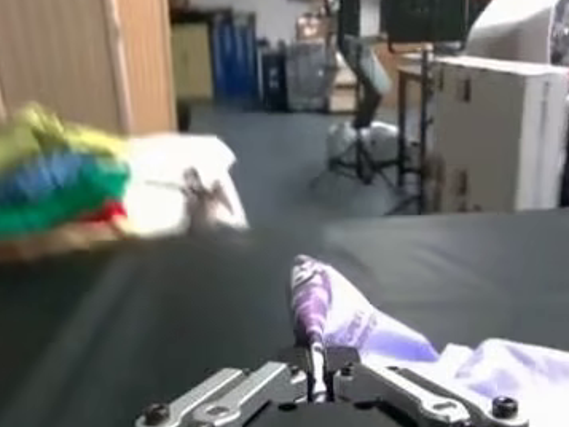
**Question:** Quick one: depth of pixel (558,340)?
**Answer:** The camera is 38.7 cm from pixel (558,340).

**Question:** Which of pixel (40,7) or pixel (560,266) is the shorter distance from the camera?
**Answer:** That's pixel (560,266).

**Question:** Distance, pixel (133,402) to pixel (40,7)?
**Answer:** About 196.2 cm, straight-line.

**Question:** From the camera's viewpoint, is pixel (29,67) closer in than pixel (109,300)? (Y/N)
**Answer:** N

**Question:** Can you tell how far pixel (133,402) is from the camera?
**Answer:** That's 35.1 cm.

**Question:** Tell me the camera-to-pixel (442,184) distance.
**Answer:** Looks like 192.7 cm.

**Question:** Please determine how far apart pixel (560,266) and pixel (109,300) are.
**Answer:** 43.0 cm

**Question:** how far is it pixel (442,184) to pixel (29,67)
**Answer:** Looks like 161.1 cm.

